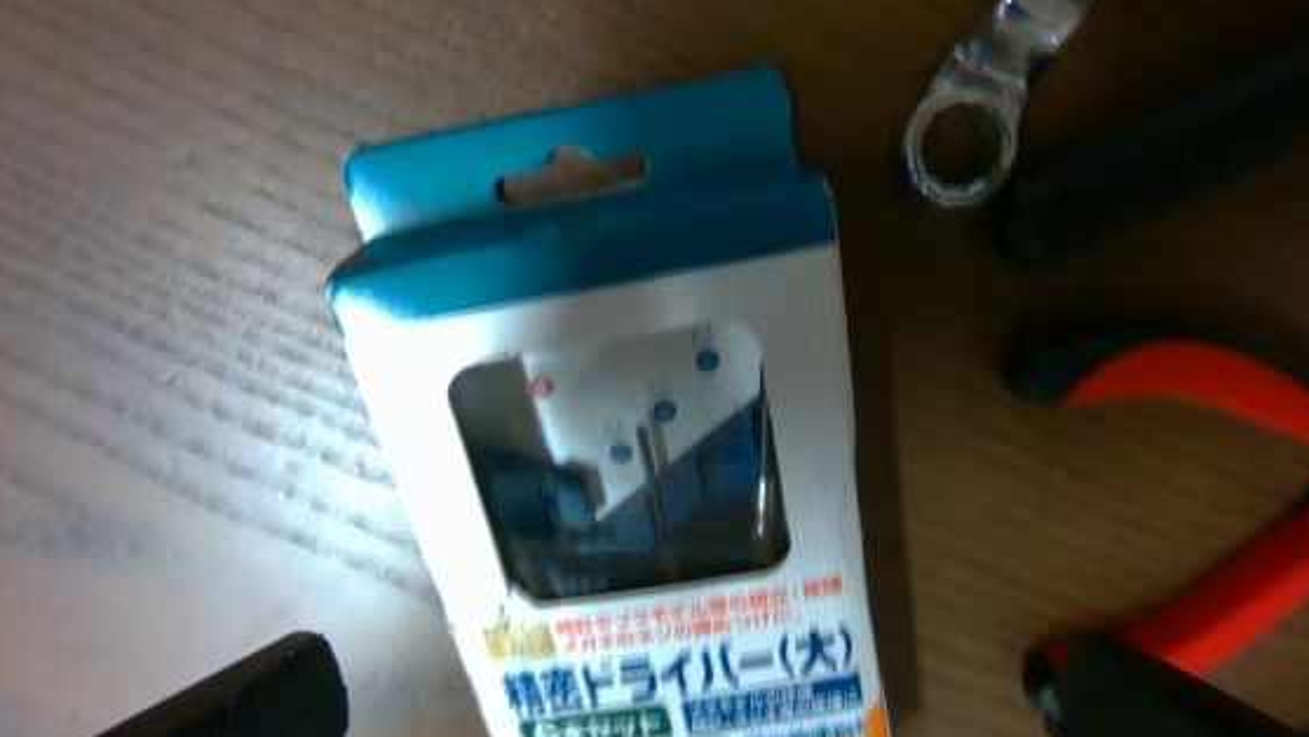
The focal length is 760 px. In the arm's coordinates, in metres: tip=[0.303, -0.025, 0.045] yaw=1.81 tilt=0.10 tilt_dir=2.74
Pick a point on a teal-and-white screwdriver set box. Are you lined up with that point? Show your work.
Teal-and-white screwdriver set box: at (594, 334)
Where the gripper would land: (672, 544)
Offset right in the image ≈ -0.011 m
Offset up in the image ≈ 0.038 m
Image right, in the arm's axes = (cos(yaw), sin(yaw)) = (cos(1.81), sin(1.81)) = (-0.237, 0.972)
Image up, in the arm's axes = (-sin(yaw), cos(yaw)) = (-0.972, -0.237)
Move = offset right · image right + offset up · image up = -0.011 · (-0.237, 0.972) + 0.038 · (-0.972, -0.237) = (-0.034, -0.020) m
Goal = tip + move = (0.303, -0.025) + (-0.034, -0.020) = (0.269, -0.045) m
Length of the move = √((-0.034)² + (-0.020)²) = 0.039 m
Lined up (within 0.02 m)? 0.039 ≥ 0.02, so no
